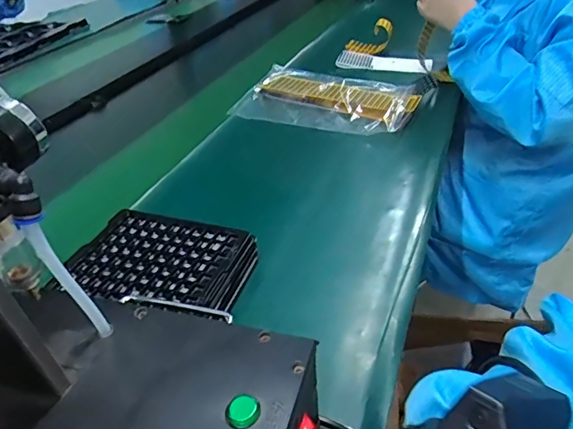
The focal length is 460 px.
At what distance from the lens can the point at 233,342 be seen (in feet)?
0.942

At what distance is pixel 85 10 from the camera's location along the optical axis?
1639 millimetres

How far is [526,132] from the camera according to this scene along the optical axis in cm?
64.8

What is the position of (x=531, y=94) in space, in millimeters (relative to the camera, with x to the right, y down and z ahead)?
(362, -178, 645)

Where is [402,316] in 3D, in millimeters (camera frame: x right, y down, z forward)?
(109, 96, 423)

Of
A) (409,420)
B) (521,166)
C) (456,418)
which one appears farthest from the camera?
(521,166)

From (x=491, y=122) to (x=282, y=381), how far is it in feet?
1.920

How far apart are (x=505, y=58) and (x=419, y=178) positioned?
266 millimetres

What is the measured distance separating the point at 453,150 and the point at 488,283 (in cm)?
30.7

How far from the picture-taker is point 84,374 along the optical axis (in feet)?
0.907

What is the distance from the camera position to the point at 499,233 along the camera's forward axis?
865mm

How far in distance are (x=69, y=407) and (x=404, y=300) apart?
0.290 metres

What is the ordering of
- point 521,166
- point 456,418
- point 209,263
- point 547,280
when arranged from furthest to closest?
point 547,280 > point 521,166 > point 209,263 > point 456,418

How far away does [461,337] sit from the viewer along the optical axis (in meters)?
1.007

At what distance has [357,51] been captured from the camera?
0.985 meters

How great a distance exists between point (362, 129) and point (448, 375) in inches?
20.05

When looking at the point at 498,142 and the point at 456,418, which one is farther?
the point at 498,142

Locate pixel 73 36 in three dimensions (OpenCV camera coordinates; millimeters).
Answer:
(-603, -509, 1359)

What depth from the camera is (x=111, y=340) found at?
29.4cm

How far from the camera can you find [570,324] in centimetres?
28.0

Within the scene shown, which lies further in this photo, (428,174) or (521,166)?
(521,166)

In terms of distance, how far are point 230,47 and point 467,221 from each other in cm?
140.1

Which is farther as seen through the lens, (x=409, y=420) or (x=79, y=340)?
(x=79, y=340)
